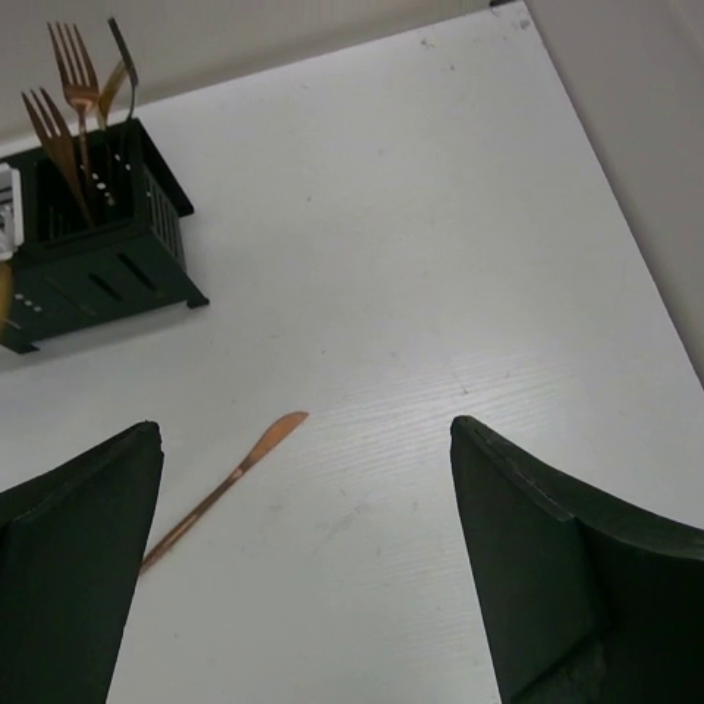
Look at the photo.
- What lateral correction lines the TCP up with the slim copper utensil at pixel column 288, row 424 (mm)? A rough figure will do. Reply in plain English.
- The lateral offset of the slim copper utensil at pixel column 288, row 424 from the gripper fingertips is 25 millimeters to the left.
